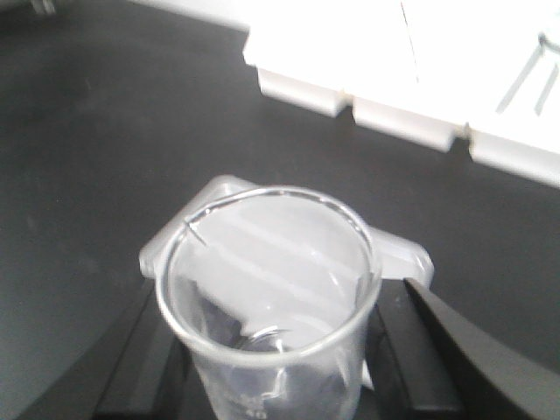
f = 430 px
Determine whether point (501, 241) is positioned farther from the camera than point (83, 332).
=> Yes.
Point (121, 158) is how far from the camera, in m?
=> 0.526 m.
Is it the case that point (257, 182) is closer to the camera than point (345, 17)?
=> Yes.
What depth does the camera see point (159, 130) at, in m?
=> 0.579 m.
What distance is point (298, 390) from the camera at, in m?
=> 0.090 m.
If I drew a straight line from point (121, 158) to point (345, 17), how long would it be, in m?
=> 0.385 m.
